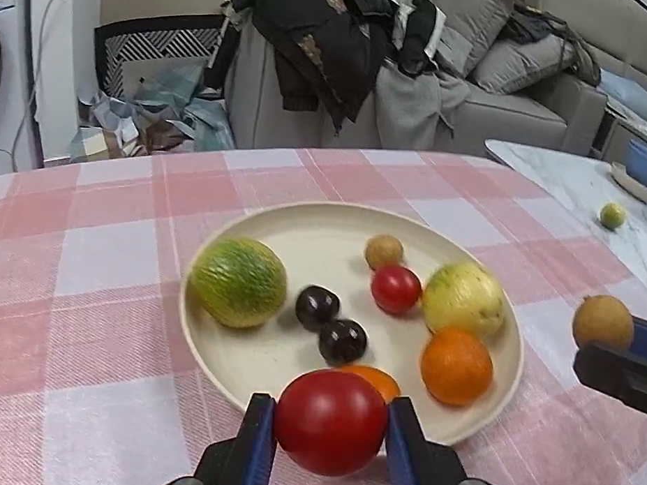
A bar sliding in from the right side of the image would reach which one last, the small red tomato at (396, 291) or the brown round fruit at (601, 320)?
the small red tomato
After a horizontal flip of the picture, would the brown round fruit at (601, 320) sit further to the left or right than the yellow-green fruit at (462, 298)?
left
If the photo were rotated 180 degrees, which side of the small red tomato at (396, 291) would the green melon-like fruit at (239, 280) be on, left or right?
right
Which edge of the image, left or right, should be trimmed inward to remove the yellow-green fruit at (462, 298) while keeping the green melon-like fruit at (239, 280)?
right
